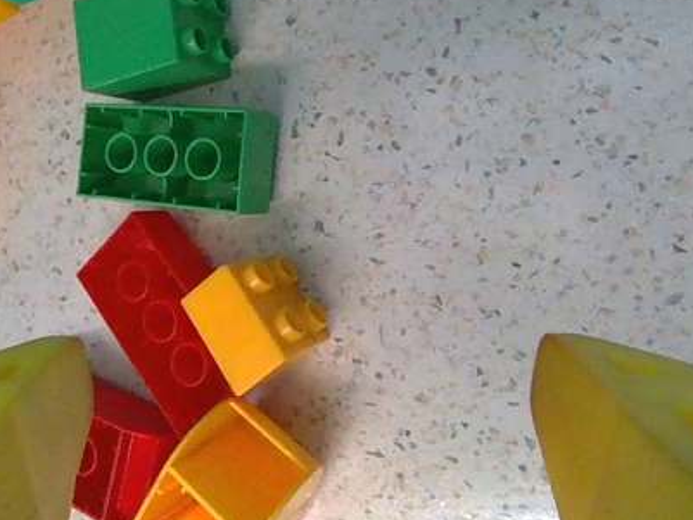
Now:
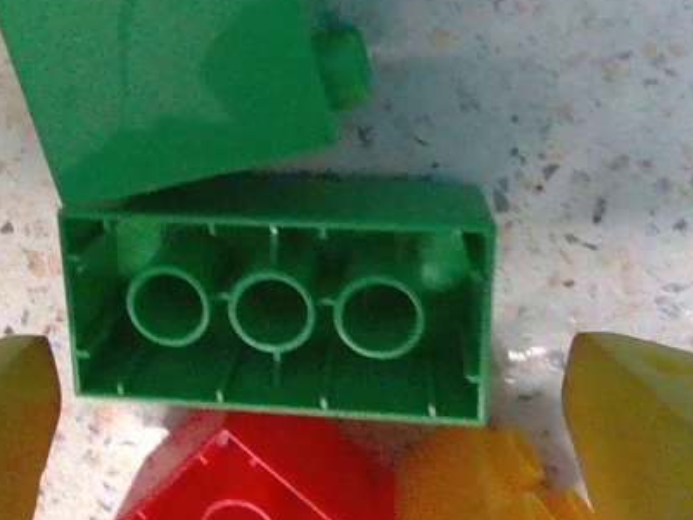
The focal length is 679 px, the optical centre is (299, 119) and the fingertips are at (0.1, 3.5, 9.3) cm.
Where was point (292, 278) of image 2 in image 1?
[170, 138]
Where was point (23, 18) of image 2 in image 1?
[81, 14]
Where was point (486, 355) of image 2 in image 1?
[243, 176]
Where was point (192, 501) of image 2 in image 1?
[116, 260]
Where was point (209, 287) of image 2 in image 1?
[138, 143]
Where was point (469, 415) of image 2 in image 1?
[232, 208]
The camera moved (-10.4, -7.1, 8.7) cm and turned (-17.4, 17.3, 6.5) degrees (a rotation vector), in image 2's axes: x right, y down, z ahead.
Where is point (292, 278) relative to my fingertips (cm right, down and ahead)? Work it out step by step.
In image 1: (170, 138)
Lens distortion: small
With the camera's turn undone = (170, 138) rotated by (17.4, -17.3, -6.5) degrees = (-83, -54)
Shift in x = -83 − 292 = -375 px
Pixels from centre = -83 − 299 = -382 px
Depth = (focal length × move right − pixels from centre × move ahead) ÷ shift = (679 × (-10.4) − (-382) × 8.7) ÷ (-375) = (-7061.6 − (-3323.4)) ÷ (-375) = -3738.2 ÷ (-375) = 10.0 cm
Right of the camera = (x − centre x) × depth ÷ focal length = (292 − 299) × 10.0 ÷ 679 = -0.1 cm
Down from the camera = (y − centre y) × depth ÷ focal length = (278 − 119) × 10.0 ÷ 679 = 2.3 cm
Offset = (right, down, depth) − fingertips = (-0.1, 2.3, 10.0) − (0.1, 3.5, 9.3) = (-0.2, -1.2, 0.7) cm
Would closing now pinch that exact spot? maybe
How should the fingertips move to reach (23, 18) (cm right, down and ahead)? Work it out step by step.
In image 1: (81, 14)
Lens distortion: small
With the camera's turn undone = (81, 14) rotated by (17.4, -17.3, -6.5) degrees = (-249, -209)
Shift in x = -249 − 23 = -272 px
Pixels from centre = -249 − 299 = -548 px
Depth = (focal length × move right − pixels from centre × move ahead) ÷ shift = (679 × (-10.4) − (-548) × 8.7) ÷ (-272) = (-7061.6 − (-4767.6)) ÷ (-272) = -2294 ÷ (-272) = 8.4 cm
Right of the camera = (x − centre x) × depth ÷ focal length = (23 − 299) × 8.4 ÷ 679 = -3.4 cm
Down from the camera = (y − centre y) × depth ÷ focal length = (18 − 119) × 8.4 ÷ 679 = -1.2 cm
Offset = (right, down, depth) − fingertips = (-3.4, -1.2, 8.4) − (0.1, 3.5, 9.3) = (-3.5, -4.7, -0.9) cm
Would closing now pinch that exact spot? no
